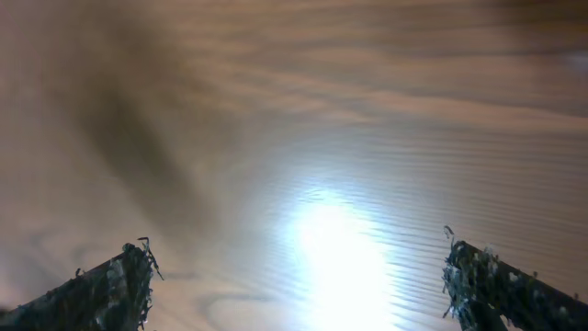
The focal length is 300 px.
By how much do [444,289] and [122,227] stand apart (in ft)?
1.128

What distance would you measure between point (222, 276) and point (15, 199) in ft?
1.182

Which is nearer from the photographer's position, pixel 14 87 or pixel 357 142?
pixel 357 142

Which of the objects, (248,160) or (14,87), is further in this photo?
(14,87)

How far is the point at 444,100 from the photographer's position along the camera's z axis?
0.647 ft

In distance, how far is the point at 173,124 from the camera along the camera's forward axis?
0.946 ft

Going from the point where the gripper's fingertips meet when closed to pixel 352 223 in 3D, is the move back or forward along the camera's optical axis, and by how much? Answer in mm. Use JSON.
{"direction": "forward", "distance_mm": 147}

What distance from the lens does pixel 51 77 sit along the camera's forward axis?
1.118ft

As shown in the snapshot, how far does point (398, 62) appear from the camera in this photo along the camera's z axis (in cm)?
20.3

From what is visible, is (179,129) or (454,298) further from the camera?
(179,129)

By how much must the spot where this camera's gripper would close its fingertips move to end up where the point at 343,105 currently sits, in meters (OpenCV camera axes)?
(0.039, -0.079, 0.128)

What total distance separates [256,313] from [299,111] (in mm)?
210

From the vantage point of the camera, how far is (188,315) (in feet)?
1.134

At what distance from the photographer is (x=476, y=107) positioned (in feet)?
0.627

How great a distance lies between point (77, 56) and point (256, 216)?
26.0cm

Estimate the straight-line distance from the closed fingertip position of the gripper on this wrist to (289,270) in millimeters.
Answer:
193

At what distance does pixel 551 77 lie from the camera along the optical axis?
0.174 m

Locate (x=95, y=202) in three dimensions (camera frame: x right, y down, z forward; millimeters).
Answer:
(-241, 47, 363)

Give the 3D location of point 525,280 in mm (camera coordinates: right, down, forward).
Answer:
(53, 27, 67)

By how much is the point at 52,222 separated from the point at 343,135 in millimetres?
423

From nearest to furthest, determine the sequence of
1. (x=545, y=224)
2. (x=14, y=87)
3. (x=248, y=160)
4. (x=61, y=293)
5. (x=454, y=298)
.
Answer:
(x=61, y=293) < (x=454, y=298) < (x=545, y=224) < (x=248, y=160) < (x=14, y=87)

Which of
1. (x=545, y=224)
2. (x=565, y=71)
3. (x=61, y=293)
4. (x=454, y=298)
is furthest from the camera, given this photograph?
(x=545, y=224)

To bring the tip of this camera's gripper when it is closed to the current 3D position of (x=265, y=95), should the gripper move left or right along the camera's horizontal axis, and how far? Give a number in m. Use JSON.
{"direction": "left", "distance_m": 0.021}

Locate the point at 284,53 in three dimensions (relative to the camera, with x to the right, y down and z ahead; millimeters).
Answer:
(-5, -86, 231)

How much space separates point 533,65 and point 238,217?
0.248 m

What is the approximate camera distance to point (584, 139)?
0.174 m

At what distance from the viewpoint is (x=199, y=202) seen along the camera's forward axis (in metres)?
0.299
